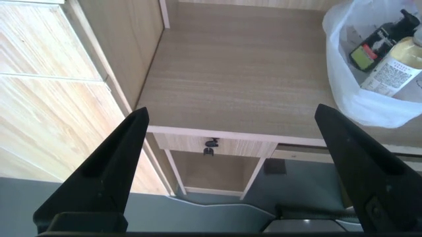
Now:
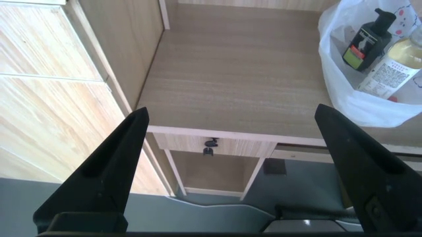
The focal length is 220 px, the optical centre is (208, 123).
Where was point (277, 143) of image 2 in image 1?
[278, 144]
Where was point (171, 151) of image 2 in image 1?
[171, 151]
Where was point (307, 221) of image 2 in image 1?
[307, 221]
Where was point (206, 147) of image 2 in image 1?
[206, 147]
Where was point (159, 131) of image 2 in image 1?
[159, 131]
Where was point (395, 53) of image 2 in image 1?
[397, 53]
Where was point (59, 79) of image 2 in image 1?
[58, 79]
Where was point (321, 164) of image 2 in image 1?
[321, 164]
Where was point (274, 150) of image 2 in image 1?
[275, 150]
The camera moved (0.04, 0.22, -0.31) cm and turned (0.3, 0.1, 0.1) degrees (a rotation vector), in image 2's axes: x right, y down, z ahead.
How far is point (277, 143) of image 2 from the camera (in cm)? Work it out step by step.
In image 1: (278, 144)
Lens distortion: small
Without the rotation = (278, 144) rotated by (-0.3, -0.1, -0.1) degrees = (278, 145)
Shift in y = 145 - 143 = 2 px, too small to triangulate
Depth by eye ~ 51.8 cm
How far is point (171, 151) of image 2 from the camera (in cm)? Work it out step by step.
In image 1: (171, 151)
Lens distortion: small
Without the rotation = (171, 151) rotated by (-0.3, -0.1, -0.1) degrees = (171, 152)
Shift in y = 152 - 151 = 1 px, too small to triangulate
Depth by eye ~ 63.3 cm
